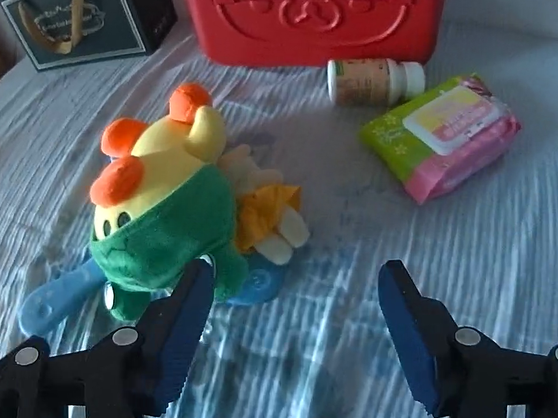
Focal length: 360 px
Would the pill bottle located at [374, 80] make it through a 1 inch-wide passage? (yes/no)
no
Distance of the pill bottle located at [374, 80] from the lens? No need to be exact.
14 inches
